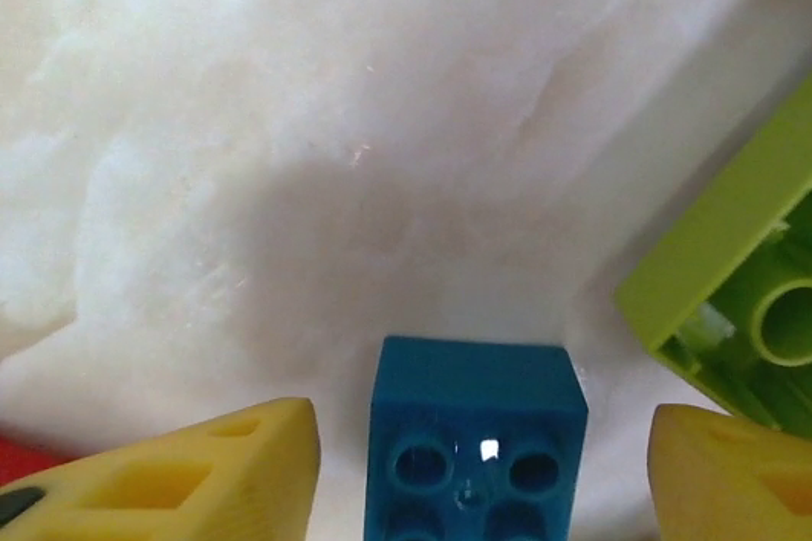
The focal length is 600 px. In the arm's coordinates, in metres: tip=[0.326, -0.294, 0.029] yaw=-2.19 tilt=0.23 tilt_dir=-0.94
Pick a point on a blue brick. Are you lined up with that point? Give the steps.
Blue brick: pixel (476, 439)
Going straight down, the gripper lands at: (484, 432)
Gap right in the picture ≈ -0.002 m
Gap up in the picture ≈ 0.003 m
Picture right, in the arm's axes = (cos(yaw), sin(yaw)) = (cos(-2.19), sin(-2.19)) = (-0.580, -0.814)
Picture up, in the arm's axes = (-sin(yaw), cos(yaw)) = (0.814, -0.580)
Move = gap right * picture right + gap up * picture up = -0.002 * (-0.580, -0.814) + 0.003 * (0.814, -0.580) = (0.004, 0.000) m
Target = tip + move = (0.326, -0.294) + (0.004, 0.000) = (0.330, -0.294) m
Distance to move = sqrt(0.004^2 + 0.000^2) = 0.004 m
Lined up (within 0.02 m)? 0.004 < 0.02, so yes
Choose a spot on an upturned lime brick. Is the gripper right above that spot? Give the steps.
Upturned lime brick: pixel (811, 255)
Going straight down, the gripper lands at: (484, 432)
Gap right in the picture ≈ 0.044 m
Gap up in the picture ≈ 0.030 m
Picture right, in the arm's axes = (cos(yaw), sin(yaw)) = (cos(-2.19), sin(-2.19)) = (-0.580, -0.814)
Picture up, in the arm's axes = (-sin(yaw), cos(yaw)) = (0.814, -0.580)
Move = gap right * picture right + gap up * picture up = 0.044 * (-0.580, -0.814) + 0.030 * (0.814, -0.580) = (-0.001, -0.053) m
Target = tip + move = (0.326, -0.294) + (-0.001, -0.053) = (0.325, -0.347) m
Distance to move = sqrt((-0.001)^2 + (-0.053)^2) = 0.053 m
Lined up (within 0.02 m)? 0.053 >= 0.02, so no
